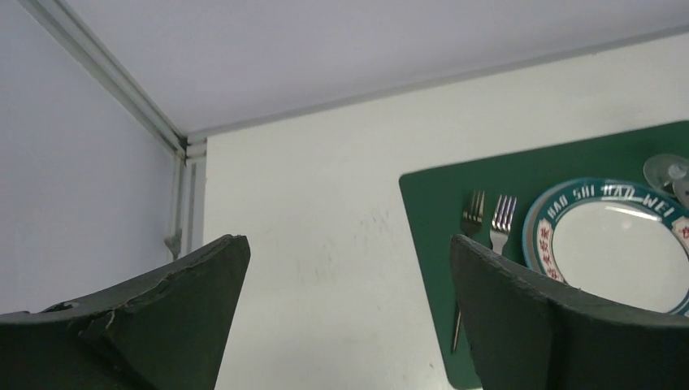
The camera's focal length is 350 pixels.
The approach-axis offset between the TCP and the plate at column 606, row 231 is 7.4in.
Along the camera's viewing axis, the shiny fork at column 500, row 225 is 18.6in out.
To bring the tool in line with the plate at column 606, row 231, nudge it right.
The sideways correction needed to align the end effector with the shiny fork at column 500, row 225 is 8.6in right.
